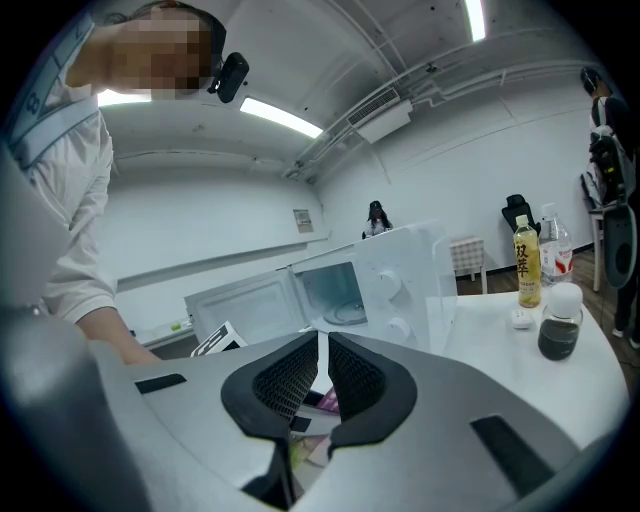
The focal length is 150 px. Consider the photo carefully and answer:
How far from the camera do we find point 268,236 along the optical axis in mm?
2562

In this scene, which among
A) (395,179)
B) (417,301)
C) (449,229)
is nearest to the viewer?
(417,301)

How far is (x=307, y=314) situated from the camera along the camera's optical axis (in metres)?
0.523

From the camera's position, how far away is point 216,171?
2063 millimetres

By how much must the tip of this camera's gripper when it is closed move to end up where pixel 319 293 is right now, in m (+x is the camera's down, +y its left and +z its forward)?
(0.089, -0.002, 0.481)

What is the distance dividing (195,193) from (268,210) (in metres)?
1.260

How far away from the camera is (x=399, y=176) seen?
2313 mm

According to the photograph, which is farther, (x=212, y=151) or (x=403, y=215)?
(x=403, y=215)

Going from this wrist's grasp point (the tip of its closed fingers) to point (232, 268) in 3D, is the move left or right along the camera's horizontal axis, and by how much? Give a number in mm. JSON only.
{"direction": "left", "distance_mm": 1348}

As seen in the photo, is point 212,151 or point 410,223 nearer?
point 212,151

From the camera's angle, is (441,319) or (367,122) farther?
(367,122)

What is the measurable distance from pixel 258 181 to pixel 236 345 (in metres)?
3.099

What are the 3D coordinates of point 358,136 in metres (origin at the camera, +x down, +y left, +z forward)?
(-2.360, -0.733, 2.446)

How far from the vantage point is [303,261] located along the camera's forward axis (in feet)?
1.440

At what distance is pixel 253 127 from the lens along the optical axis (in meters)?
1.788

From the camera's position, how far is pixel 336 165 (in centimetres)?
302.5

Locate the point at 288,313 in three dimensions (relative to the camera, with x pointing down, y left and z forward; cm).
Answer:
(19.4, 11.2, 50.0)

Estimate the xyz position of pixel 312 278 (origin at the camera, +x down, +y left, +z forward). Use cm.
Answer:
(8.1, 3.2, 57.7)

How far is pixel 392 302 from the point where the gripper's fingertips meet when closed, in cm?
15.2

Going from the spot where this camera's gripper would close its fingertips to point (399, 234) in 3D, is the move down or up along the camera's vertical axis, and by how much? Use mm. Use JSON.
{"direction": "up", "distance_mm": 82}

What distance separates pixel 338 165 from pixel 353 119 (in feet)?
4.052

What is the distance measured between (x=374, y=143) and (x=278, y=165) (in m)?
1.882

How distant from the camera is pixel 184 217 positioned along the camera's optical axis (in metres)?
1.696

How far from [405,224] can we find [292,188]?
239.7 centimetres

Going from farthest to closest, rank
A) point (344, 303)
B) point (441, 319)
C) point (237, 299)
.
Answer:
point (344, 303) → point (237, 299) → point (441, 319)

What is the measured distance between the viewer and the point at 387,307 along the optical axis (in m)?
0.217

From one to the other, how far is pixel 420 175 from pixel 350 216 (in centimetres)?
154.8
